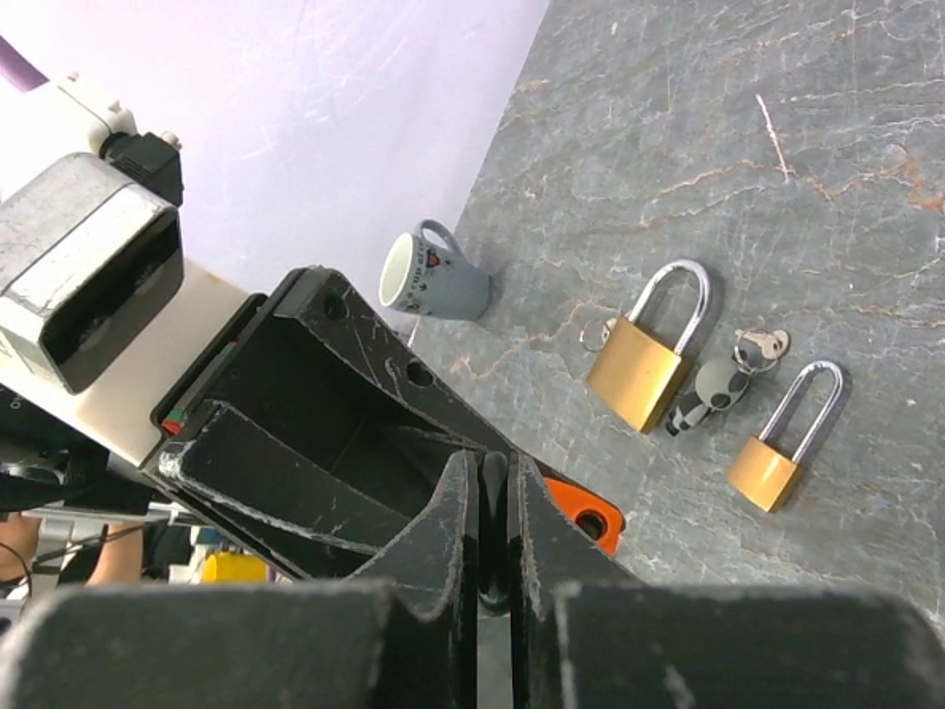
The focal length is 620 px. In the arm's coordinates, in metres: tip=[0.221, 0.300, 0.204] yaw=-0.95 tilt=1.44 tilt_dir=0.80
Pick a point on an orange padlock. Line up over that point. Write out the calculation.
Orange padlock: pixel (589, 509)
Going straight down, the gripper lands at: (894, 558)
Offset right in the picture ≈ -0.017 m
Offset up in the picture ≈ 0.001 m
Picture right, in the arm's axes = (cos(yaw), sin(yaw)) = (cos(-0.95), sin(-0.95)) = (0.582, -0.813)
Picture up, in the arm's axes = (-sin(yaw), cos(yaw)) = (0.813, 0.582)
Move = offset right × picture right + offset up × picture up = -0.017 × (0.582, -0.813) + 0.001 × (0.813, 0.582) = (-0.009, 0.014) m
Target = tip + move = (0.221, 0.300) + (-0.009, 0.014) = (0.212, 0.314) m
Length of the move = √((-0.009)² + 0.014²) = 0.017 m
Lined up to begin with (within 0.02 m)? 0.017 < 0.02, so yes
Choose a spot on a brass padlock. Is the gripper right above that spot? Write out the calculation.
Brass padlock: pixel (638, 374)
Going straight down, the gripper lands at: (894, 558)
Offset right in the picture ≈ -0.105 m
Offset up in the picture ≈ 0.125 m
Picture right, in the arm's axes = (cos(yaw), sin(yaw)) = (cos(-0.95), sin(-0.95)) = (0.582, -0.813)
Picture up, in the arm's axes = (-sin(yaw), cos(yaw)) = (0.813, 0.582)
Move = offset right × picture right + offset up × picture up = -0.105 × (0.582, -0.813) + 0.125 × (0.813, 0.582) = (0.041, 0.158) m
Target = tip + move = (0.221, 0.300) + (0.041, 0.158) = (0.262, 0.458) m
Length of the move = √(0.041² + 0.158²) = 0.163 m
Lined up (within 0.02 m)? 0.163 ≥ 0.02, so no
